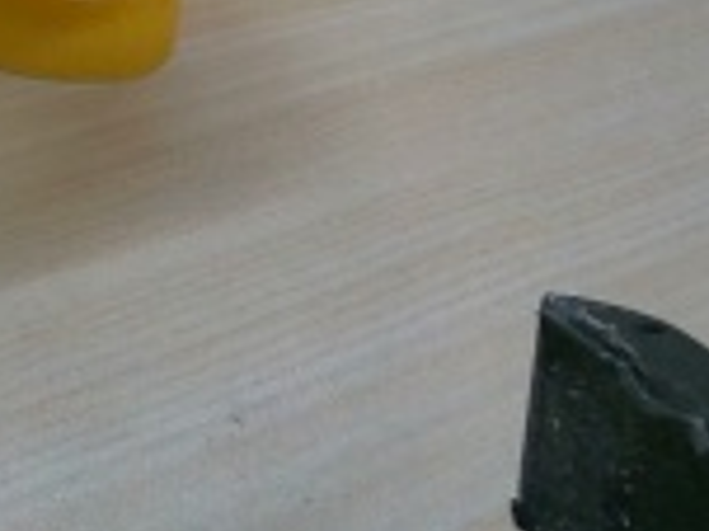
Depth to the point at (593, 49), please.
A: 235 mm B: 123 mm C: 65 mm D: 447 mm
A
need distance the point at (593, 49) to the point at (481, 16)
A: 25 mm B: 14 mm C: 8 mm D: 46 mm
A
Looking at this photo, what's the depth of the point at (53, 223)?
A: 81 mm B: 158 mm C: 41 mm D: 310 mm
B
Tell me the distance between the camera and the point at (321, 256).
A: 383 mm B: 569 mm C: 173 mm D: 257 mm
C
